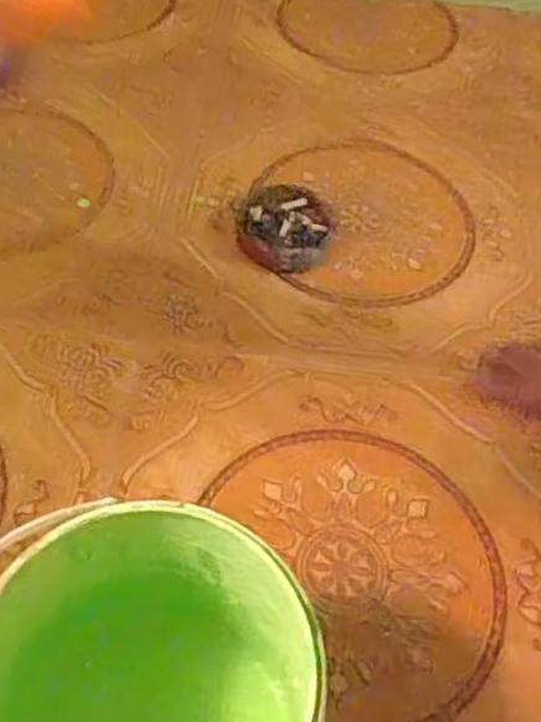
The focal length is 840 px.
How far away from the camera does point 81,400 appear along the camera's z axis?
2.478 ft

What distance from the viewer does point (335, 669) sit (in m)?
0.63

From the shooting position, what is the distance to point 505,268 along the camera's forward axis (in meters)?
0.89

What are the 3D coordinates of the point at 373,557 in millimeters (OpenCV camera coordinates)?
(81, 153, 678)

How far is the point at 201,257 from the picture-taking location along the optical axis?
2.745 feet

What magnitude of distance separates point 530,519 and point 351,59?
0.68 metres

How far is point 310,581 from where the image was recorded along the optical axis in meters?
0.66

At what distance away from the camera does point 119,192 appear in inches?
37.22

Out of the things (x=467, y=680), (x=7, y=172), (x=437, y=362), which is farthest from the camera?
(x=7, y=172)

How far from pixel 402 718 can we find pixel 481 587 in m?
0.12

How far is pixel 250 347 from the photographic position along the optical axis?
2.586ft

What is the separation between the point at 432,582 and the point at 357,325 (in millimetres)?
261

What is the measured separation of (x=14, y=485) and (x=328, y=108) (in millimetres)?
638

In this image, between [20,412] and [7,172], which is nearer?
[20,412]

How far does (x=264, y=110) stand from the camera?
3.462 ft

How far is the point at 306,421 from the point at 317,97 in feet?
1.71

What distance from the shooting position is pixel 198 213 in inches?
34.62

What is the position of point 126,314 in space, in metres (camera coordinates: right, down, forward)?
(-0.141, -0.048, 0.810)

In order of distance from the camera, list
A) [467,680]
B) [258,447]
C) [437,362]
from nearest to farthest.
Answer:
[467,680], [258,447], [437,362]

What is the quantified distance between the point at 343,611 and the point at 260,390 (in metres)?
0.21

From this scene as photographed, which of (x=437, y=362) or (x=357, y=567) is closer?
(x=357, y=567)

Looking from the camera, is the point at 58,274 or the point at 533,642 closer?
the point at 533,642

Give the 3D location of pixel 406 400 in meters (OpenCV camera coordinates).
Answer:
(0.124, 0.034, 0.774)
